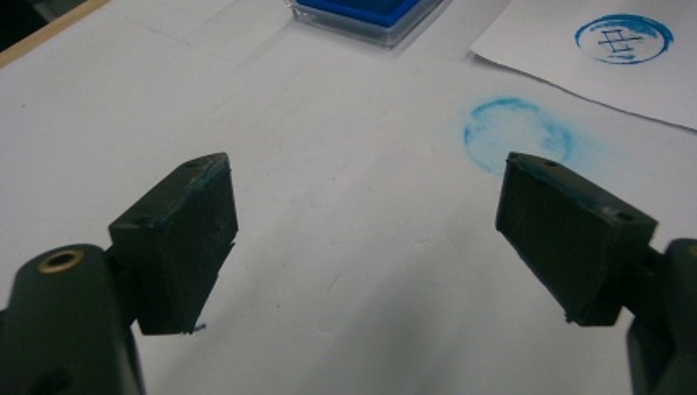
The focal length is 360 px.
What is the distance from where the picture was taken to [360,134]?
18.3 centimetres

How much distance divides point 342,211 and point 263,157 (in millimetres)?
57

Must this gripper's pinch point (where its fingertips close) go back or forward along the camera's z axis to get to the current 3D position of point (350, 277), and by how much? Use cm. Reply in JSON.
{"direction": "forward", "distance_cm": 3.4}

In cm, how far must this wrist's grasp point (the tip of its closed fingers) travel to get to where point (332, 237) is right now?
5.2

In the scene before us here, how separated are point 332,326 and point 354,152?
84 mm

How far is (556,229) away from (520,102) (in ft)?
0.372

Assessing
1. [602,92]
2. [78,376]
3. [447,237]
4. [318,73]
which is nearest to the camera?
[78,376]

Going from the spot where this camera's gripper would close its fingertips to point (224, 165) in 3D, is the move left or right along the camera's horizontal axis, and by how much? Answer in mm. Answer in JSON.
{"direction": "left", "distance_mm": 38}

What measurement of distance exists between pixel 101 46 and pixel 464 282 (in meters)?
0.336

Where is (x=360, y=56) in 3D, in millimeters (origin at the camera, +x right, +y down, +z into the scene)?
(7, -87, 219)

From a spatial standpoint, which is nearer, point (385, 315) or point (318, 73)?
point (385, 315)

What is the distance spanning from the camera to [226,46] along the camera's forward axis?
0.843ft

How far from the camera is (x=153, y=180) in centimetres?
19.4

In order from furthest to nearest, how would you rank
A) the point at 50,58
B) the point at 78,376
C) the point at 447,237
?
the point at 50,58 → the point at 447,237 → the point at 78,376

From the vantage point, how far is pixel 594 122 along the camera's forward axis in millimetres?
160

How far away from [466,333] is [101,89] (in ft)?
0.942

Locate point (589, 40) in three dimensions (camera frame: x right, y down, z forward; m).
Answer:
(0.128, -0.084, 0.189)

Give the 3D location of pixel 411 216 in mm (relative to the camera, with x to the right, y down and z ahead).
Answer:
(27, 8, 152)

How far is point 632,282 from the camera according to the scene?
70 millimetres

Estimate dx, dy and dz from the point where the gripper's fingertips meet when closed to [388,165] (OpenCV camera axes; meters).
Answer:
(0.014, -0.011, 0.061)

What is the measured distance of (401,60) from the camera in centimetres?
21.0

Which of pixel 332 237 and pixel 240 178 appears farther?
pixel 240 178

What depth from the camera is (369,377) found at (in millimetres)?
121

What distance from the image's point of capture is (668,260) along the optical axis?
0.212 feet

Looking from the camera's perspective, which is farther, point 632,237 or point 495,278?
point 495,278

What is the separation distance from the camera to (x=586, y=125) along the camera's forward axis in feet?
0.525

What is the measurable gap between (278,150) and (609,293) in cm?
15.3
